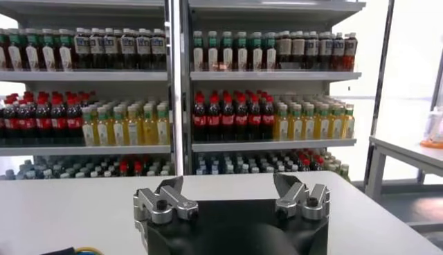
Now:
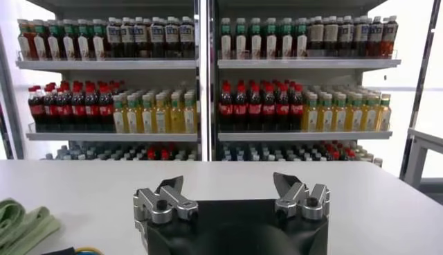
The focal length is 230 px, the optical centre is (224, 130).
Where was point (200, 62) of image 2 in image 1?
[172, 73]
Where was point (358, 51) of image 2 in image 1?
[323, 64]
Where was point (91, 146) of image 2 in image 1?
[58, 160]
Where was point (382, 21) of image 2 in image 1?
[343, 36]
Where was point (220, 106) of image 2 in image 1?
[194, 117]
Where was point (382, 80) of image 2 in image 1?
[346, 91]
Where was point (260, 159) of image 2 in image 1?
[234, 168]
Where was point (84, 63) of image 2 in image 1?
[50, 74]
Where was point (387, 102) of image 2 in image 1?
[351, 111]
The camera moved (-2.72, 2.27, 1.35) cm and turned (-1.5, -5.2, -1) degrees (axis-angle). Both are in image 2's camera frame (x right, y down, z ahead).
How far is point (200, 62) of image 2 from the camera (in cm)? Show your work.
Match in image 1: (172, 73)
Lens distortion: small
Without the rotation = (172, 73) rotated by (1.5, 5.2, 1) degrees = (194, 67)
Shift in x = 194 - 200 = -6 px, too small to triangulate
Estimated depth ≈ 99.4 cm
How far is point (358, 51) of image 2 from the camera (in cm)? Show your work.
Match in image 1: (323, 64)
Lens distortion: small
Without the rotation = (323, 64) rotated by (1.5, 5.2, 1) degrees = (351, 56)
Shift in x = 351 - 358 = -7 px, too small to triangulate
Estimated depth ≈ 112.4 cm
